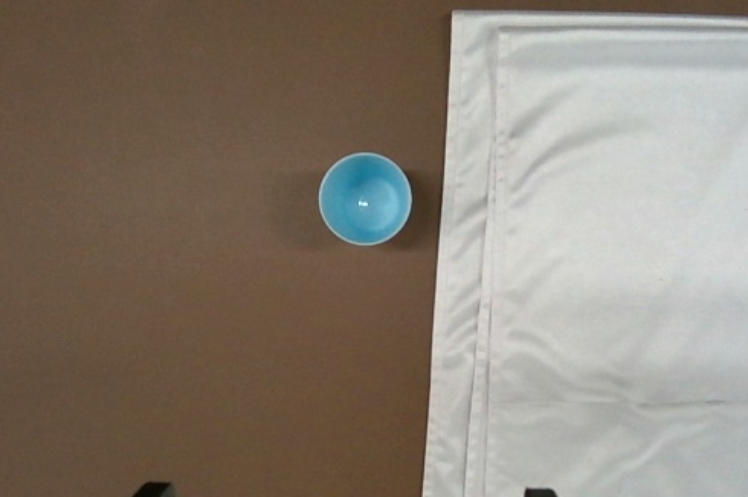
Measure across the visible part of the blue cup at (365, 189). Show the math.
Physical size ≈ 8.3 cm
Opposite edges: (365, 153), (365, 244)
Size in pixels = 244 − 153 = 91 px
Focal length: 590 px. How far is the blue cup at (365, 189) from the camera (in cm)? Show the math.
Distance = focal length × physical size / size in pixels = 590 × 8.3 / 91 = 53.8 cm
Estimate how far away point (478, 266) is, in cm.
56.8
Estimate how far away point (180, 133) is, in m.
0.57
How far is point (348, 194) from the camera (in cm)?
55.4
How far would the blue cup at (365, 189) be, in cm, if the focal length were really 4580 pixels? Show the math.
Distance = focal length × physical size / size in pixels = 4580 × 8.3 / 91 = 417.7 cm
